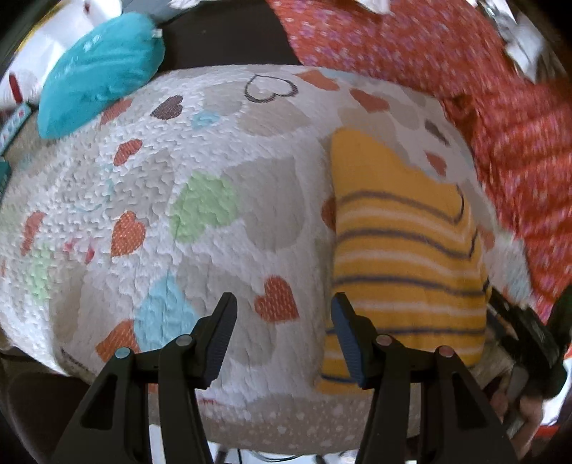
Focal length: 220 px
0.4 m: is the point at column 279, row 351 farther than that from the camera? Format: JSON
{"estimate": false}
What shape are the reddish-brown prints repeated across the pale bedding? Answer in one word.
Heart
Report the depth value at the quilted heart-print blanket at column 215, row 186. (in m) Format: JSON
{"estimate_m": 0.247}
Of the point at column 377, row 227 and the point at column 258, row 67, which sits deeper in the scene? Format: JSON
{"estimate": "point at column 258, row 67"}
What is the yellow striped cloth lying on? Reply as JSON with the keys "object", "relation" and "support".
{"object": "yellow striped cloth", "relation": "on", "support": "heart-print bedding"}
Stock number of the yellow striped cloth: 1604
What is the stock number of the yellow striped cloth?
It is 1604.
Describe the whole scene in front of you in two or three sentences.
You are looking down through a wide-angle lens at pale bedding printed with hearts and colored blotches, with a yellow cloth with dark stripes lying on its right side. A teal item sits at the upper left, and red patterned fabric runs along the top and right. Dark gripper fingers reach in from the bottom of the view.
